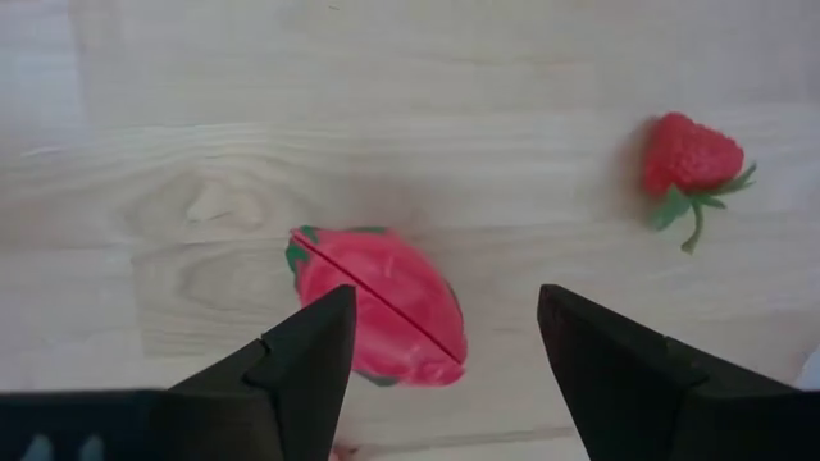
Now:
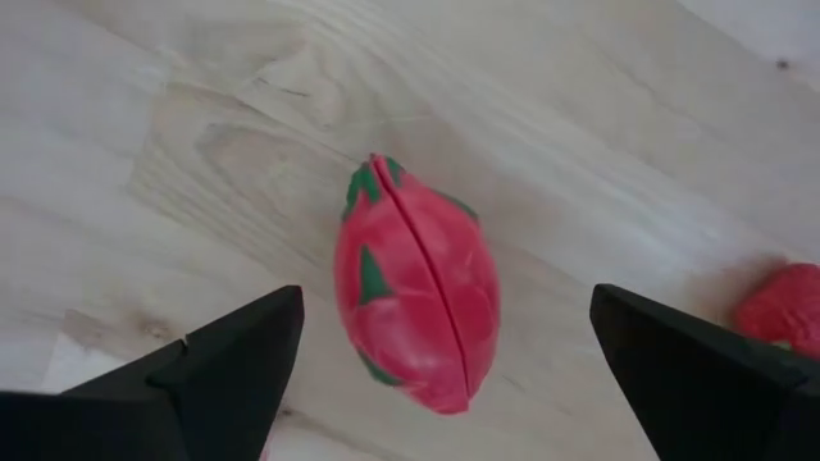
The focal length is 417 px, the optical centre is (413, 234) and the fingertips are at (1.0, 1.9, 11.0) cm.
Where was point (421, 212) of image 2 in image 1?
[343, 252]
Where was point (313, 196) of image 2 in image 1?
[275, 280]
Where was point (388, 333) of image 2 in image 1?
[364, 347]
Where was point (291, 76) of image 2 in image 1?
[211, 205]
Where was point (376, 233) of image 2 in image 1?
[318, 285]
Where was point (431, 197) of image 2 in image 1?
[345, 238]
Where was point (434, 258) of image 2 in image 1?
[365, 279]
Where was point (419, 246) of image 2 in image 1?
[351, 277]
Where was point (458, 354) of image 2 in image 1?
[421, 333]
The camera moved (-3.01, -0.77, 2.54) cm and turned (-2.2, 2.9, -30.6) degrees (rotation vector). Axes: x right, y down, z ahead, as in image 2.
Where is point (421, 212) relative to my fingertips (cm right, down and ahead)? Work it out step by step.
Same point in image 1: (343, 252)
Lens distortion: small
Without the rotation = (343, 252) rotated by (2.2, -2.9, 30.6) degrees = (327, 193)
Disparity in x = 327 - 421 = -94 px
Pixels from centre = 327 - 413 = -86 px
Depth = (focal length * move right - pixels from centre * move ahead) / disparity = (417 * (-3.01) - (-86) * 2.54) / (-94) = (-1255.17 - (-218.44)) / (-94) = -1036.73 / (-94) = 11.0 cm
Right of the camera = (x - centre x) * depth / focal length = (421 - 413) * 11.0 / 417 = 0.2 cm
Down from the camera = (y - centre y) * depth / focal length = (212 - 234) * 11.0 / 417 = -0.6 cm
From the fingertips = (right, down, depth) - fingertips = (0.2, -0.6, 11.0) - (1.0, 1.9, 11.0) = (-0.8, -2.5, 0.0) cm
If I closed now, would that point be between the fingertips? no
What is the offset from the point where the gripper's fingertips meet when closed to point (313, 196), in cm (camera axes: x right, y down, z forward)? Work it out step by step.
Same point in image 1: (275, 280)
Lens distortion: small
Without the rotation = (275, 280) rotated by (2.2, -2.9, 30.6) degrees = (252, 182)
Disparity in x = 252 - 313 = -61 px
Pixels from centre = 252 - 413 = -161 px
Depth = (focal length * move right - pixels from centre * move ahead) / disparity = (417 * (-3.01) - (-161) * 2.54) / (-61) = (-1255.17 - (-408.94)) / (-61) = -846.23 / (-61) = 13.9 cm
Right of the camera = (x - centre x) * depth / focal length = (313 - 413) * 13.9 / 417 = -3.3 cm
Down from the camera = (y - centre y) * depth / focal length = (196 - 234) * 13.9 / 417 = -1.3 cm
From the fingertips = (right, down, depth) - fingertips = (-3.3, -1.3, 13.9) - (1.0, 1.9, 11.0) = (-4.3, -3.2, 2.9) cm
If I closed now, would that point be between the fingertips? no
